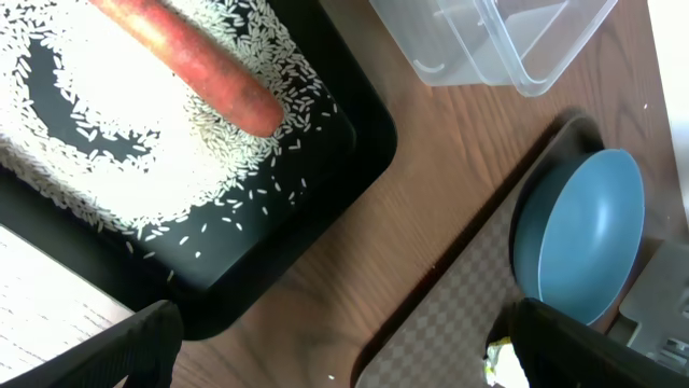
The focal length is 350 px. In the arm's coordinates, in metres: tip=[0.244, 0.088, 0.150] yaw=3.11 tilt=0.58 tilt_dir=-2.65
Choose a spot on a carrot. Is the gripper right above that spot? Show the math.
Carrot: at (211, 71)
Spot straight below the gripper: (228, 207)
Offset right in the image ≈ -0.011 m
Offset up in the image ≈ 0.081 m
Image right, in the arm's axes = (cos(yaw), sin(yaw)) = (cos(3.11), sin(3.11)) = (-1.000, 0.032)
Image up, in the arm's axes = (-sin(yaw), cos(yaw)) = (-0.032, -1.000)
Move = offset right · image right + offset up · image up = -0.011 · (-1.000, 0.032) + 0.081 · (-0.032, -1.000) = (0.008, -0.081) m
New position = tip + move = (0.244, 0.088) + (0.008, -0.081) = (0.252, 0.007) m
Distance to move = √(0.008² + (-0.081)²) = 0.081 m
Lined up (within 0.02 m)? 0.081 ≥ 0.02, so no
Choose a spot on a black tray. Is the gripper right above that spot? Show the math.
Black tray: at (216, 291)
Spot straight below the gripper: (228, 207)
Offset right in the image ≈ -0.011 m
Offset up in the image ≈ -0.054 m
Image right, in the arm's axes = (cos(yaw), sin(yaw)) = (cos(3.11), sin(3.11)) = (-1.000, 0.032)
Image up, in the arm's axes = (-sin(yaw), cos(yaw)) = (-0.032, -1.000)
Move = offset right · image right + offset up · image up = -0.011 · (-1.000, 0.032) + (-0.054) · (-0.032, -1.000) = (0.013, 0.054) m
New position = tip + move = (0.244, 0.088) + (0.013, 0.054) = (0.257, 0.142) m
Distance to move = √(0.013² + 0.054²) = 0.056 m
Lined up (within 0.02 m)? 0.056 ≥ 0.02, so no
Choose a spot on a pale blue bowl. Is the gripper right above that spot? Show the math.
Pale blue bowl: at (579, 224)
Spot straight below the gripper: (228, 207)
Offset right in the image ≈ 0.408 m
Offset up in the image ≈ -0.058 m
Image right, in the arm's axes = (cos(yaw), sin(yaw)) = (cos(3.11), sin(3.11)) = (-1.000, 0.032)
Image up, in the arm's axes = (-sin(yaw), cos(yaw)) = (-0.032, -1.000)
Move = offset right · image right + offset up · image up = 0.408 · (-1.000, 0.032) + (-0.058) · (-0.032, -1.000) = (-0.406, 0.071) m
New position = tip + move = (0.244, 0.088) + (-0.406, 0.071) = (-0.162, 0.159) m
Distance to move = √((-0.406)² + 0.071²) = 0.412 m
Lined up (within 0.02 m)? 0.412 ≥ 0.02, so no
